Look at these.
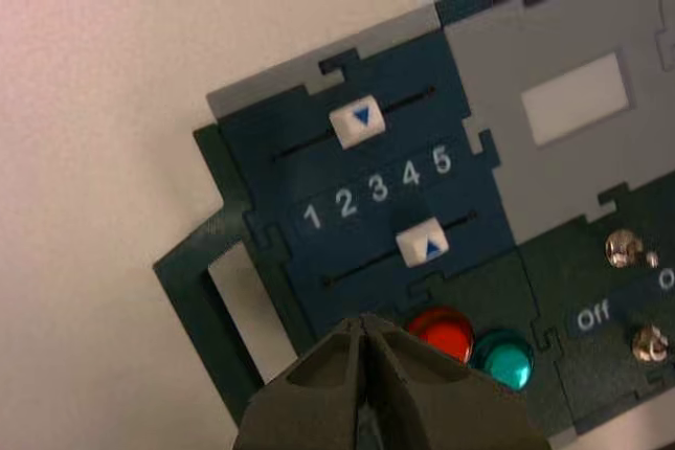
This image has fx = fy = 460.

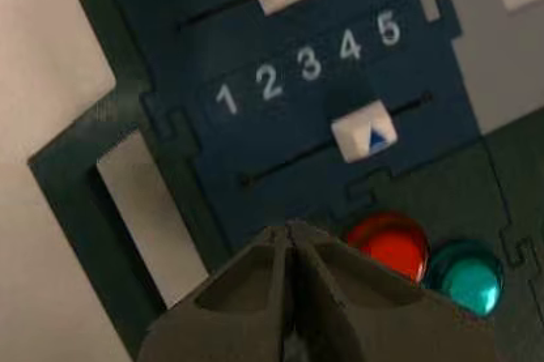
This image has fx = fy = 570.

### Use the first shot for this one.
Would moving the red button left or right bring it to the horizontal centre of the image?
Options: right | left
left

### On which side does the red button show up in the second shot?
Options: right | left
right

